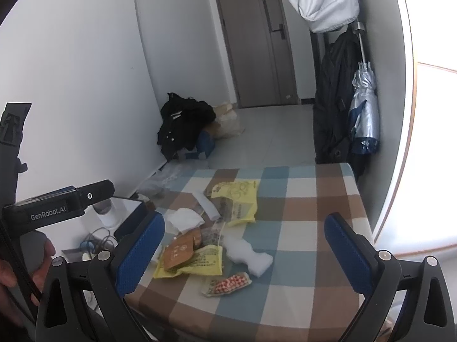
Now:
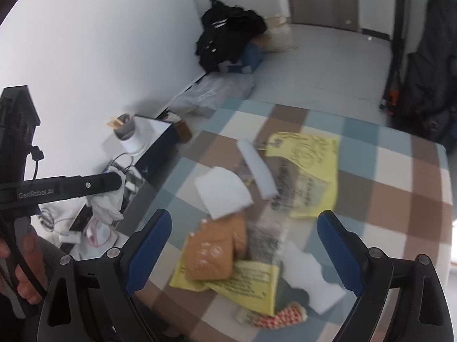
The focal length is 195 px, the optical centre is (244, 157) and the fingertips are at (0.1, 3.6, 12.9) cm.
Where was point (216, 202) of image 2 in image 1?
[182, 225]
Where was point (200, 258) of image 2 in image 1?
[173, 254]
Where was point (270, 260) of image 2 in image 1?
[216, 243]
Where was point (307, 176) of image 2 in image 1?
[238, 203]
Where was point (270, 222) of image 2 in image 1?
[215, 227]
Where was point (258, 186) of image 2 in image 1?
[207, 214]
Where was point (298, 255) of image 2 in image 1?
[235, 241]
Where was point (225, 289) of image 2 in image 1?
[190, 266]
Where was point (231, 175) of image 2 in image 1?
[190, 211]
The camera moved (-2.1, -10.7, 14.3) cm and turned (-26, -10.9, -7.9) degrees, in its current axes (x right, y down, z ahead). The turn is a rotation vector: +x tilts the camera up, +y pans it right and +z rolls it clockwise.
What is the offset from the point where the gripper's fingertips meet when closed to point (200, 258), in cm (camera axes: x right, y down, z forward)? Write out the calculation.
In image 1: (173, 254)
Lens distortion: large, but it has little effect on this depth
Without the rotation = (173, 254) rotated by (26, 10.9, 7.9) degrees = (213, 150)
Parallax in y = 150 - 258 = -108 px
Pixels from centre = 150 - 157 = -7 px
Depth = (focal length * move down - pixels from centre * move ahead) / parallax = (195 * (-10.7) - (-7) * 14.3) / (-108) = (-2086.5 - (-100.1)) / (-108) = -1986.4 / (-108) = 18.4 cm
Right of the camera: about -4.7 cm
Down from the camera: about 10.8 cm
From the fingertips = (right, down, depth) - fingertips = (-4.7, 10.8, 18.4) - (0.1, 3.6, 12.9) = (-4.8, 7.2, 5.5) cm
Between the fingers? no
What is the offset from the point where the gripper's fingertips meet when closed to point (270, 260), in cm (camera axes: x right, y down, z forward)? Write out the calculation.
In image 1: (216, 243)
Lens distortion: large, but it has little effect on this depth
Without the rotation = (216, 243) rotated by (26, 10.9, 7.9) degrees = (250, 147)
Parallax in y = 147 - 260 = -113 px
Pixels from centre = 147 - 157 = -10 px
Depth = (focal length * move down - pixels from centre * move ahead) / parallax = (195 * (-10.7) - (-10) * 14.3) / (-113) = (-2086.5 - (-143)) / (-113) = -1943.5 / (-113) = 17.2 cm
Right of the camera: about 2.5 cm
Down from the camera: about 10.2 cm
From the fingertips = (right, down, depth) - fingertips = (2.5, 10.2, 17.2) - (0.1, 3.6, 12.9) = (2.4, 6.6, 4.3) cm
Between the fingers? no
